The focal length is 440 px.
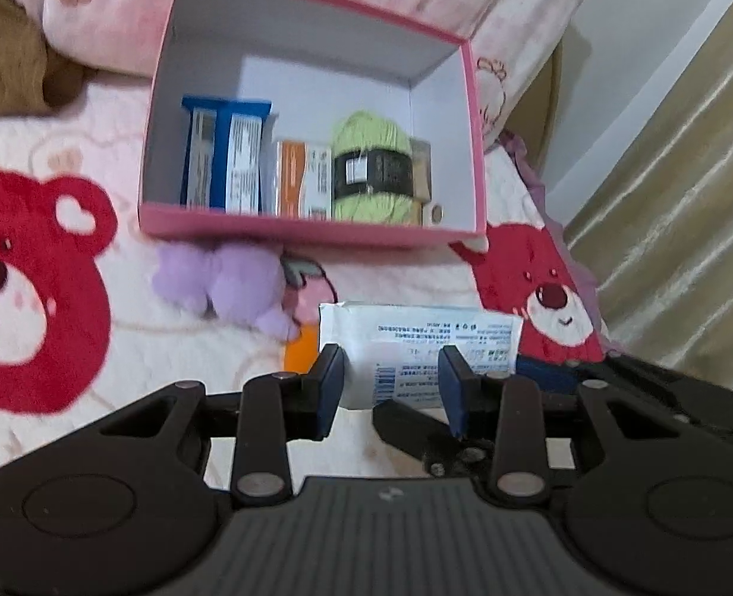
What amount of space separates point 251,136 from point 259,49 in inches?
3.87

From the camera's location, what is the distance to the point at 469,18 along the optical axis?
1.466 ft

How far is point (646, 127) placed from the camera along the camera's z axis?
67.5cm

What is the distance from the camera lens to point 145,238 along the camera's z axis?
0.34 m

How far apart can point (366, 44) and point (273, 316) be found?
0.28 m

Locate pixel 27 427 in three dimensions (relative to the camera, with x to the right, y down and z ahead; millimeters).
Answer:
(-233, 92, 234)

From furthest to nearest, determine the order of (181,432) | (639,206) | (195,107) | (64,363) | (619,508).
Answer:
(639,206), (195,107), (64,363), (181,432), (619,508)

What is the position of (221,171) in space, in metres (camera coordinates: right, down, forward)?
(-0.130, -0.111, 0.377)

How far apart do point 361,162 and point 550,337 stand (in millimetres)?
284

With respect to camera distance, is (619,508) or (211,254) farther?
(211,254)

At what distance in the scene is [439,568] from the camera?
4.9 cm

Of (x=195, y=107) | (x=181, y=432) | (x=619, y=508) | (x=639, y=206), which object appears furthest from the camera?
(x=639, y=206)

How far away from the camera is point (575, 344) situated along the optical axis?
1.613ft

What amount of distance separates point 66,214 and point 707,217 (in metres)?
0.91

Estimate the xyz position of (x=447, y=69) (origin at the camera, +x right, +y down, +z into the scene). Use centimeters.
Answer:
(8.3, -23.8, 42.5)

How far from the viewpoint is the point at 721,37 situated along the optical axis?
520mm

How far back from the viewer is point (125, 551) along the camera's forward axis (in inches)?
1.85

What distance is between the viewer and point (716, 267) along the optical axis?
2.040ft

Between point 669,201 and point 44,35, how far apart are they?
0.94m

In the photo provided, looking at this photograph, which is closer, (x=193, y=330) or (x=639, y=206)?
(x=193, y=330)

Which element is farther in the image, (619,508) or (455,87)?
(455,87)

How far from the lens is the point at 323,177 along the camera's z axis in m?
0.41

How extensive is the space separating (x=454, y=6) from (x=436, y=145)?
18.0 cm
